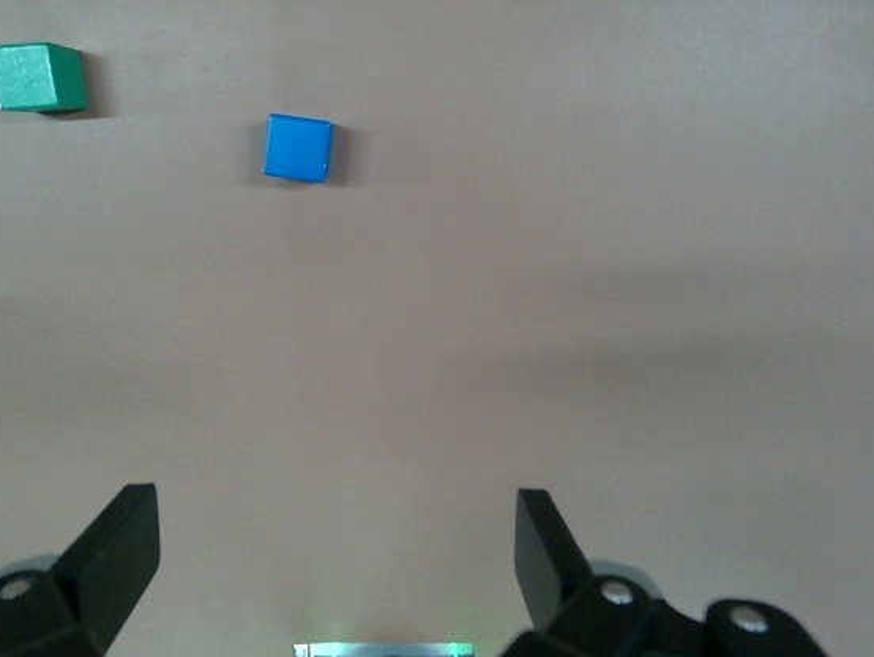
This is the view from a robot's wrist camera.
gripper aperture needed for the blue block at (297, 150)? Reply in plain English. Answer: The estimated width of the blue block at (297, 150) is 0.051 m.
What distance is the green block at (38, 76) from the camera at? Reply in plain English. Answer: The distance from the camera to the green block at (38, 76) is 0.497 m.
